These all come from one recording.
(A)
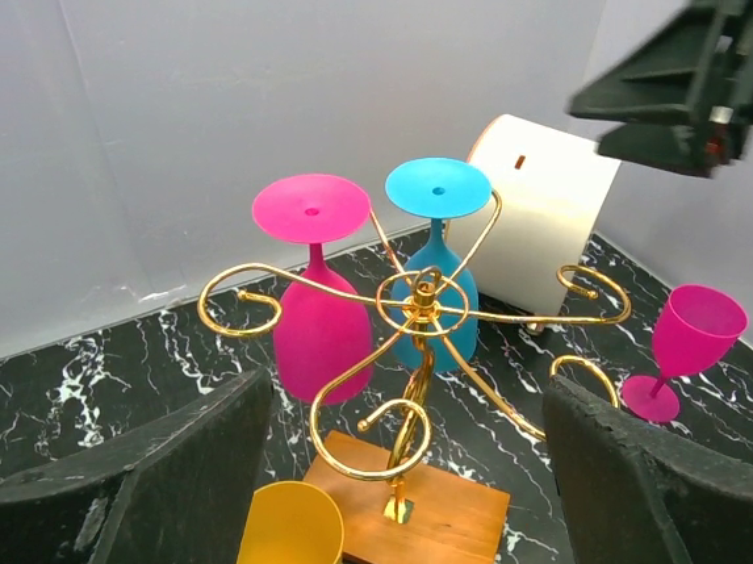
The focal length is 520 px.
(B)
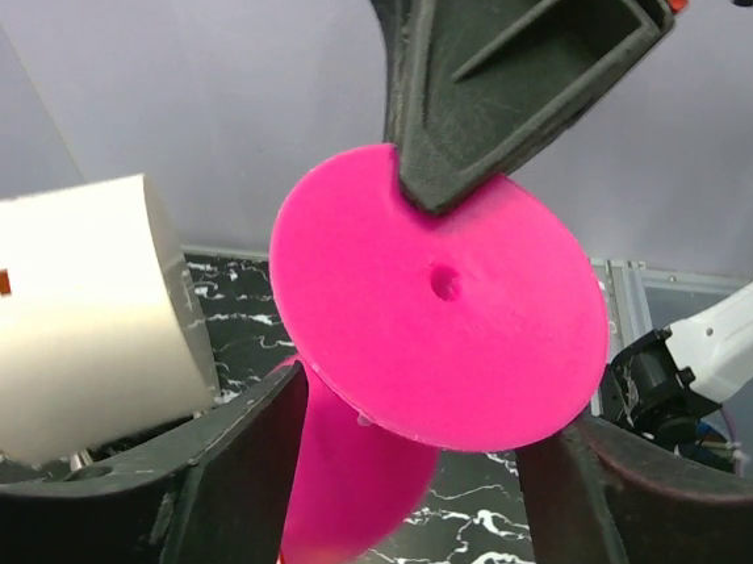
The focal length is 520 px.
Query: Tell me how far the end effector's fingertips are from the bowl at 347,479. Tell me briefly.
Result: 0.048 meters from the fingertips.
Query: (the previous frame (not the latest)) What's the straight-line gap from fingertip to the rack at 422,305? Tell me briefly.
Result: 0.161 meters, roughly.
